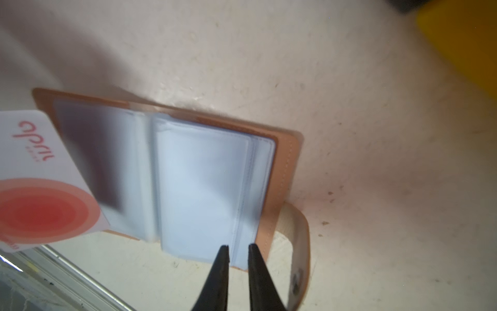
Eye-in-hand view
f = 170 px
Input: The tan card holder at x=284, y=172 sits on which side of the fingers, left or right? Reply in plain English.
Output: From the hand's current position, the tan card holder at x=284, y=172 is to the right.
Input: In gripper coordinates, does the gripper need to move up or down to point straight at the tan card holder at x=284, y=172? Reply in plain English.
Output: For pointing at the tan card holder at x=284, y=172, the required vertical shift in the gripper's own frame is up.
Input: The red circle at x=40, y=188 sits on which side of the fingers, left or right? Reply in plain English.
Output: From the hand's current position, the red circle at x=40, y=188 is to the left.
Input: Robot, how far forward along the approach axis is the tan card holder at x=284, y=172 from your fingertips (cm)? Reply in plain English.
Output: To be level with the tan card holder at x=284, y=172, the gripper must still advance 2.2 centimetres.
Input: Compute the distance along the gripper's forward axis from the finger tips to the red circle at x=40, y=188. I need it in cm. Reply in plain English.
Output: Projected onto the approach axis, the distance from the fingertips to the red circle at x=40, y=188 comes to 1.3 centimetres.
